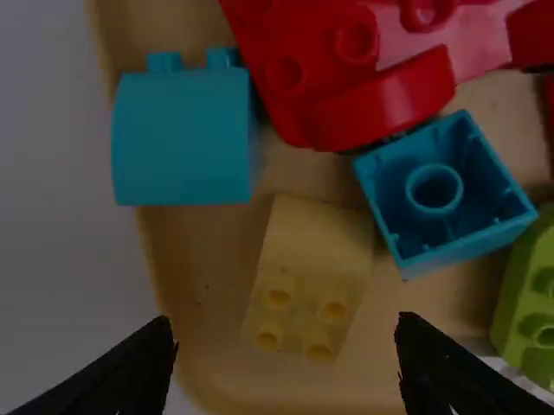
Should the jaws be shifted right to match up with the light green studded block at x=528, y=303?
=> Yes
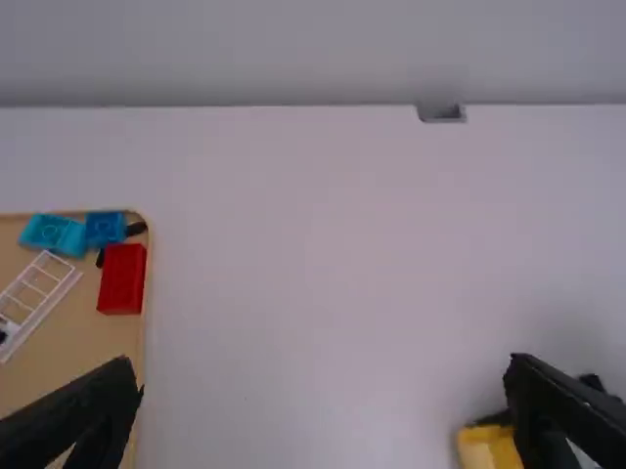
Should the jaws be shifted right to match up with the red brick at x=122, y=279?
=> No
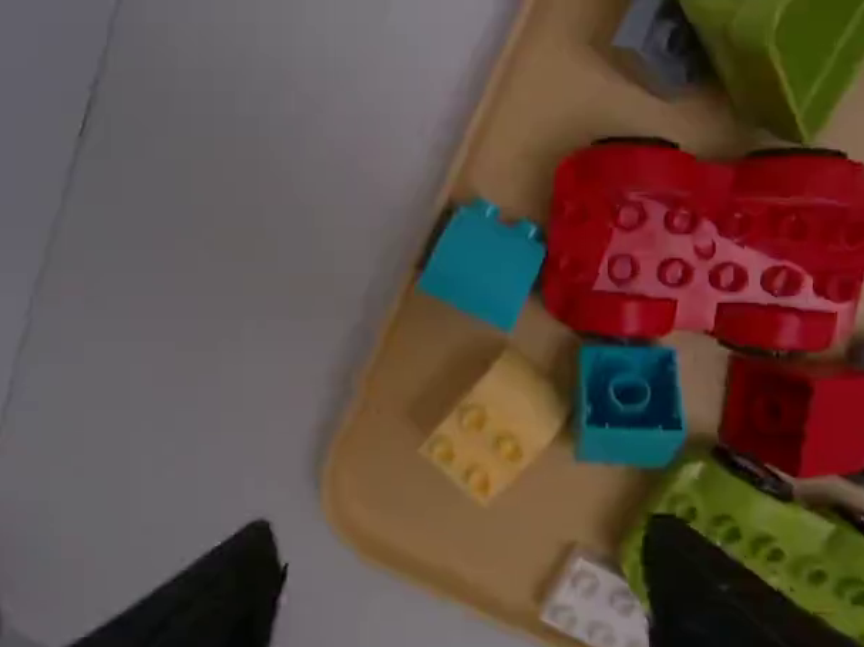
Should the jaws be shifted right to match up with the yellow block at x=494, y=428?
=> Yes
